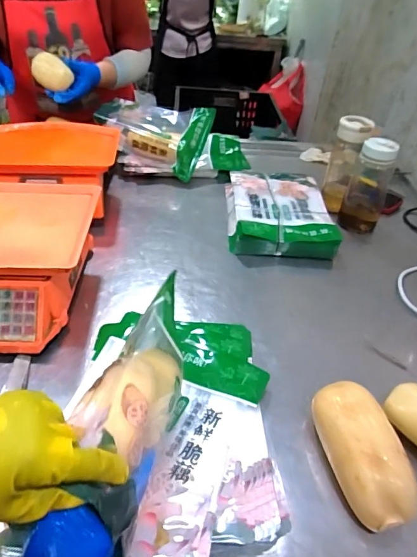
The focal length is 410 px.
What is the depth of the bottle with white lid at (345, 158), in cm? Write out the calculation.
Opposite edges: (370, 119), (328, 211)
True span ≈ 22.6 cm
Span in pixels = √((370 - 328)² + (211 - 119)²) = 101 px
Distance = focal length · true span / span in pixels = 410 · 22.6 / 101 = 91.7 cm
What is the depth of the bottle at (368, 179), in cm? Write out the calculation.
Opposite edges: (384, 137), (353, 231)
True span ≈ 21.1 cm
Span in pixels = √((384 - 353)² + (231 - 137)²) = 99 px
Distance = focal length · true span / span in pixels = 410 · 21.1 / 99 = 87.4 cm
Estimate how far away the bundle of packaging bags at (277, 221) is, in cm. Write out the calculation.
Opposite edges: (227, 233), (341, 233)
True span ≈ 25.5 cm
Span in pixels = 341 - 227 = 114 px
Distance = focal length · true span / span in pixels = 410 · 25.5 / 114 = 91.7 cm
